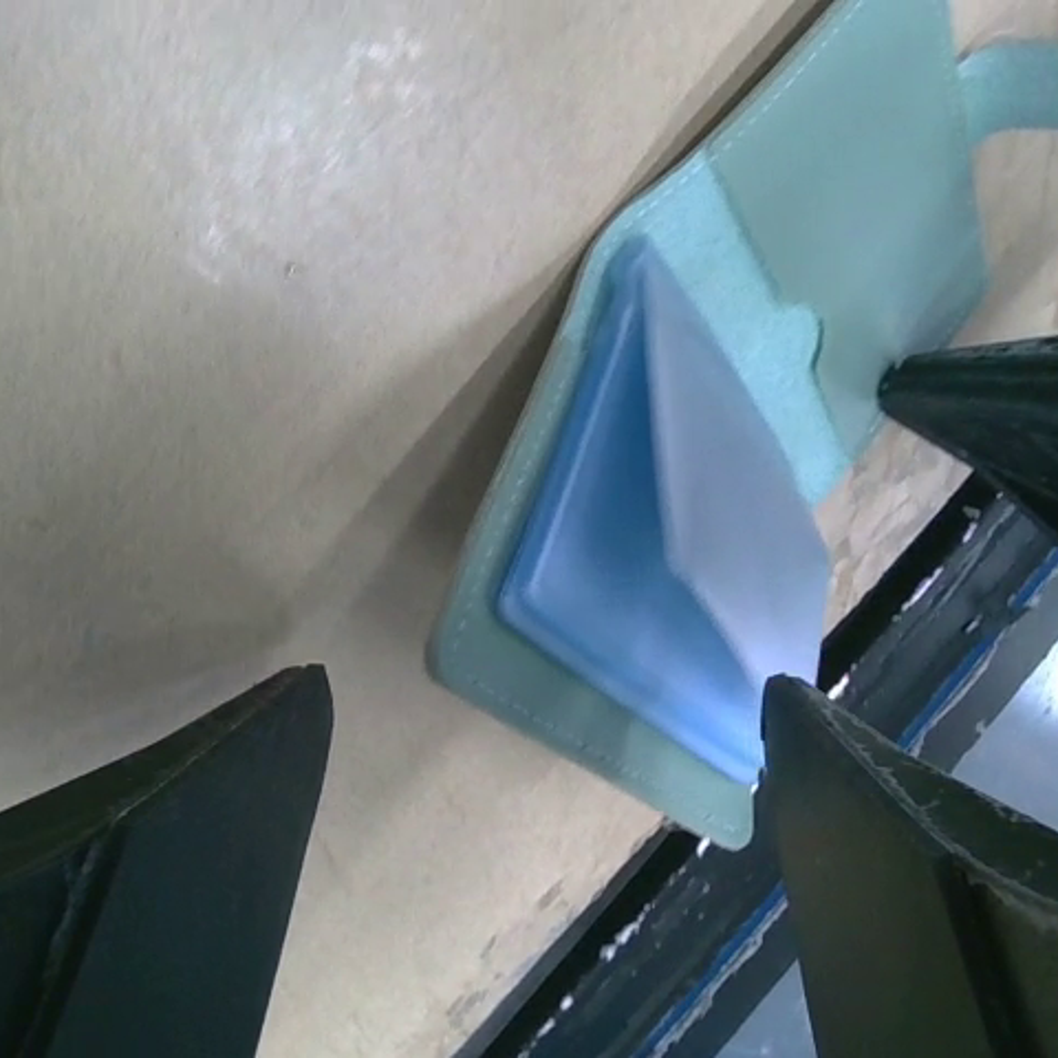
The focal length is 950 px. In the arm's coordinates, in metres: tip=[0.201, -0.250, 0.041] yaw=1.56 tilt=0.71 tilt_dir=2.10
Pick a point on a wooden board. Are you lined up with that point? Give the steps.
Wooden board: pixel (186, 230)
Where the gripper would land if lowered straight down: (543, 692)
Gap right in the picture ≈ -0.033 m
Gap up in the picture ≈ 0.068 m
Picture right, in the arm's axes = (cos(yaw), sin(yaw)) = (cos(1.56), sin(1.56)) = (0.011, 1.000)
Picture up, in the arm's axes = (-sin(yaw), cos(yaw)) = (-1.000, 0.011)
Move = gap right × picture right + gap up × picture up = -0.033 × (0.011, 1.000) + 0.068 × (-1.000, 0.011) = (-0.068, -0.032) m
Goal = tip + move = (0.201, -0.250) + (-0.068, -0.032) = (0.133, -0.282) m
Length of the move = √((-0.068)² + (-0.032)²) = 0.075 m
Lined up (within 0.02 m)? 0.075 ≥ 0.02, so no
